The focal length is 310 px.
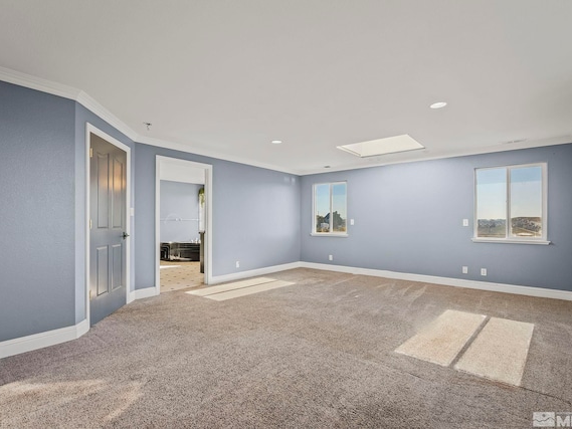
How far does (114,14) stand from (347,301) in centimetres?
419

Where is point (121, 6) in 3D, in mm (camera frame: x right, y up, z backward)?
(-985, 1241, -1816)

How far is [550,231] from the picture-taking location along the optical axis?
16.5ft

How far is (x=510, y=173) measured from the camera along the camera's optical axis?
5.46 meters

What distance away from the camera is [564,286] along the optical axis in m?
4.93

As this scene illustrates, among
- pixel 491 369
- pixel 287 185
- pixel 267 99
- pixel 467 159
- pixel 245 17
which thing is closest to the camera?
pixel 245 17

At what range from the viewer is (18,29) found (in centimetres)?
202

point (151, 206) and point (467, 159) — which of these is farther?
point (467, 159)

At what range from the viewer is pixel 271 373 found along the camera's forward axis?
2.41m

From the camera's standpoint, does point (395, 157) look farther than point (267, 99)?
Yes

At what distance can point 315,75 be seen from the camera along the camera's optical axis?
2.77 m

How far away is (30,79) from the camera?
2.70 m

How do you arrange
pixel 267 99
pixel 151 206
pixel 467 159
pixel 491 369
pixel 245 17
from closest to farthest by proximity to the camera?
pixel 245 17, pixel 491 369, pixel 267 99, pixel 151 206, pixel 467 159

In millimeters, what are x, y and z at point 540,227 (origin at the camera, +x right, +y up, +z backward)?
(4064, -208, -5189)

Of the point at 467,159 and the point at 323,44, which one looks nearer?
the point at 323,44

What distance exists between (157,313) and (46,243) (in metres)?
1.55

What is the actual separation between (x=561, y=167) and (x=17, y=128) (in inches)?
275

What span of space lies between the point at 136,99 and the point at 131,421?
2938 mm

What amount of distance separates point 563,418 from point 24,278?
4.15 m

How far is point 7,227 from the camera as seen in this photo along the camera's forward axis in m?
2.62

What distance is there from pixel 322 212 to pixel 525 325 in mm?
4685

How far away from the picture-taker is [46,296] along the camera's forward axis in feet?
9.35

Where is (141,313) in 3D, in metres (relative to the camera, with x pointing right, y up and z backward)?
(-1.84, -1.26, -3.87)
